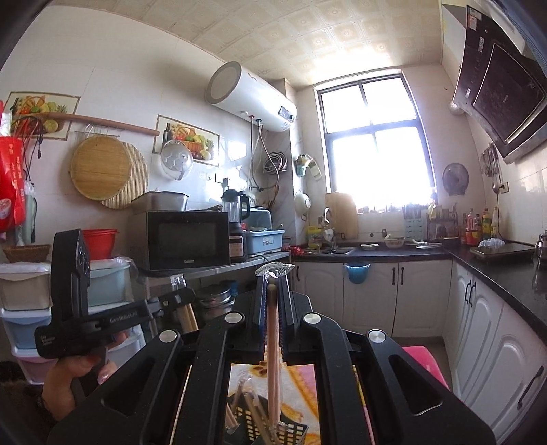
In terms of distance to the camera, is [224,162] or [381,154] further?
[381,154]

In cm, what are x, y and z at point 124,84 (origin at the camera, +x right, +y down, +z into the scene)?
(-96.1, -91.6, 87.7)

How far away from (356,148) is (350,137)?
15.8cm

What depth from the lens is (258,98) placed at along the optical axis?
1474 mm

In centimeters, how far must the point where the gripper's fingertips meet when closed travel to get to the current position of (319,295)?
157.1

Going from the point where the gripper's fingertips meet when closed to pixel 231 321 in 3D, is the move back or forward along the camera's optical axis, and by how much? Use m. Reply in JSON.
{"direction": "back", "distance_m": 0.054}

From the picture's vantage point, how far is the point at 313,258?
159.9cm

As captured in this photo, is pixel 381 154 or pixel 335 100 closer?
pixel 381 154

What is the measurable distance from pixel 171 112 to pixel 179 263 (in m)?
1.083

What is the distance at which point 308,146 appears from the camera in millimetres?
2218

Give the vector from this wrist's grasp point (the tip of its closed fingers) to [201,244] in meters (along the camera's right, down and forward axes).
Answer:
(-0.321, 0.052, 0.794)

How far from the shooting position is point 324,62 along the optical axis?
1744mm

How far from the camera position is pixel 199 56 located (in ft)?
4.510

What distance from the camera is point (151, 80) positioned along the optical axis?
1047 millimetres

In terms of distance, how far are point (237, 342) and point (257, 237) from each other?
1386 mm

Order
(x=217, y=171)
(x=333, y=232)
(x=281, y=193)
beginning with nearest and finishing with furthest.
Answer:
(x=217, y=171), (x=333, y=232), (x=281, y=193)

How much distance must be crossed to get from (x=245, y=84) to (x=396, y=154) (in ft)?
5.181

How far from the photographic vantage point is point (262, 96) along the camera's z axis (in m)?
1.486

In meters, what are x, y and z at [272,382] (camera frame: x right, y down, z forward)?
(0.001, 0.093, 0.098)

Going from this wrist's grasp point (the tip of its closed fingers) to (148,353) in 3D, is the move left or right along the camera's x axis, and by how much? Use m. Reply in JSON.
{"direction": "left", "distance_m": 0.044}

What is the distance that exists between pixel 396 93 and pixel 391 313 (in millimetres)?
2266

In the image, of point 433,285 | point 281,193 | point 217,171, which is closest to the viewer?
point 433,285

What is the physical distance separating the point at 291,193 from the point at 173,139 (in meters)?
1.181

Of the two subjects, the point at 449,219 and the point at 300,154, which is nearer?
the point at 449,219

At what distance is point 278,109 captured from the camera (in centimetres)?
169.3

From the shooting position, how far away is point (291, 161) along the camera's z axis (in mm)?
1997

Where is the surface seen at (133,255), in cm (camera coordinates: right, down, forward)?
(-70.4, 15.3, 90.0)
